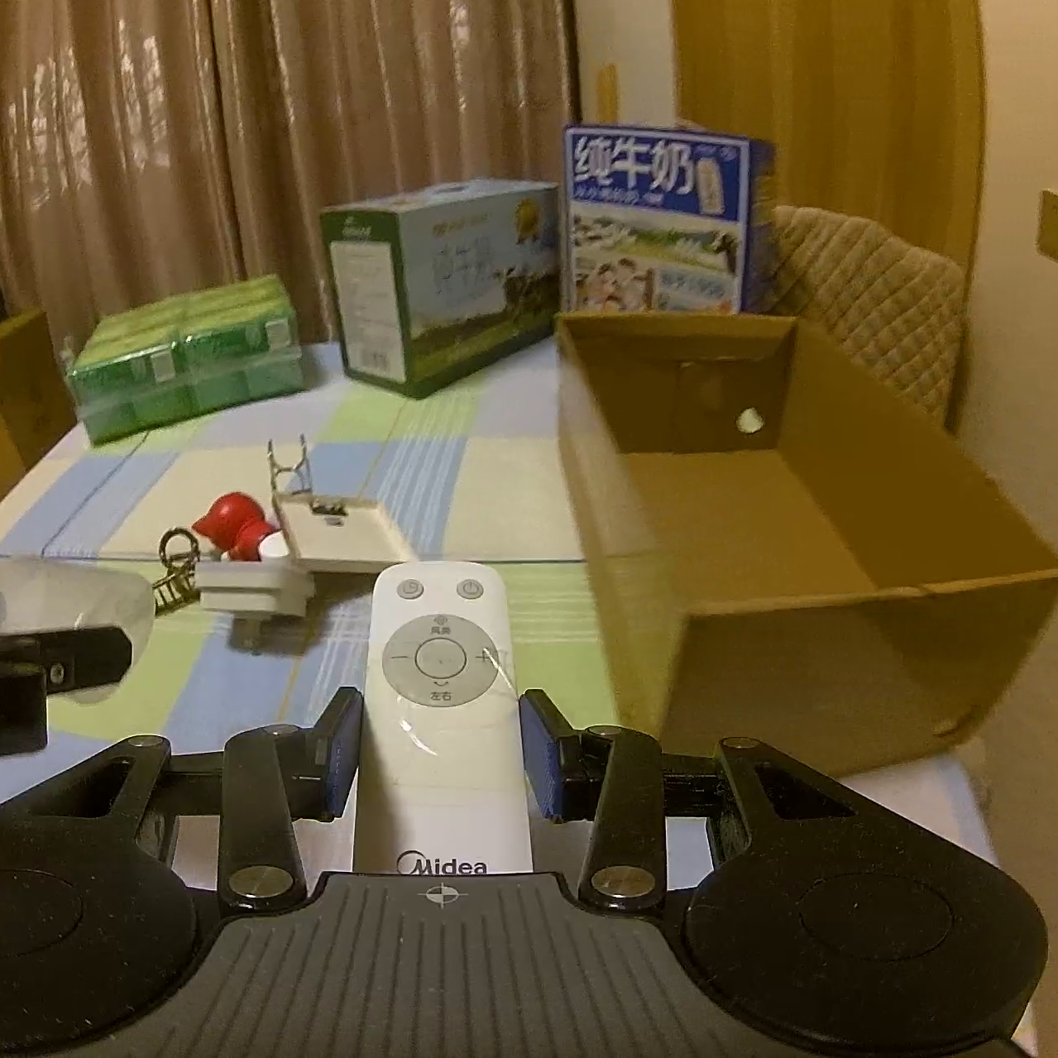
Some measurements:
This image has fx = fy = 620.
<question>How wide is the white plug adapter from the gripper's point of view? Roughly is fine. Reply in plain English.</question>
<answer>I'd put it at 3 cm.</answer>
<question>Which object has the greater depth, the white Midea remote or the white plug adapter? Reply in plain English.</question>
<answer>I think the white plug adapter.</answer>
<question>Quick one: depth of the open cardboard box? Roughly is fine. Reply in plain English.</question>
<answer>Maybe 43 cm.</answer>
